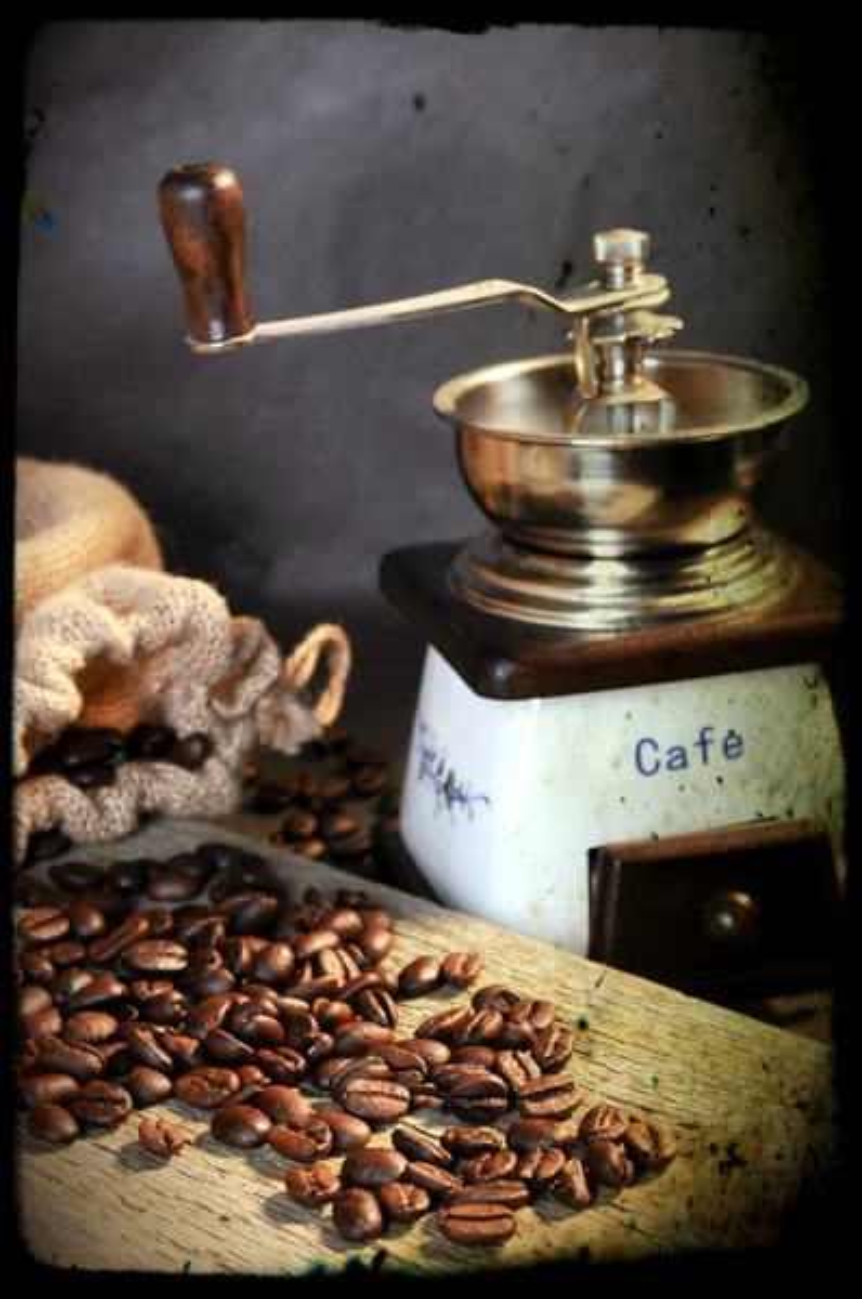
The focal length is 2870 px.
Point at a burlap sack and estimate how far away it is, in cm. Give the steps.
Location: (139, 663)
Endpoints: (18, 460), (239, 793)
Apparent span = √((239 − 18)² + (793 − 460)²) = 400 px
Real span ≈ 10.2 cm
Depth = focal length × real span / apparent span = 2870 × 10.2 / 400 = 73.2 cm
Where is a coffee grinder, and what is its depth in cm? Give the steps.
Location: (601, 633)
Endpoints: (230, 172), (763, 983)
Apparent span = √((763 − 230)² + (983 − 172)²) = 970 px
Real span ≈ 21.7 cm
Depth = focal length × real span / apparent span = 2870 × 21.7 / 970 = 64.2 cm
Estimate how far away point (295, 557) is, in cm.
90.5
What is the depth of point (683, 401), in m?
0.683
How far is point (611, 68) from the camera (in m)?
0.797
